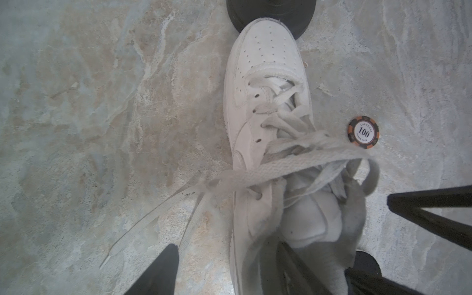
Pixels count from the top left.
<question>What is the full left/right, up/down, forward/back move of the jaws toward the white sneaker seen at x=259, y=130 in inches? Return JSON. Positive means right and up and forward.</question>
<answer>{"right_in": 0.9, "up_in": 1.8, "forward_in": 2.3}</answer>
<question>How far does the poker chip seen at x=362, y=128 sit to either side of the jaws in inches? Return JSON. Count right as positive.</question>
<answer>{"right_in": 6.5}</answer>
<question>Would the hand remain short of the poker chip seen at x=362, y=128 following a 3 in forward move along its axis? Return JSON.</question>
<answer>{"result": true}</answer>
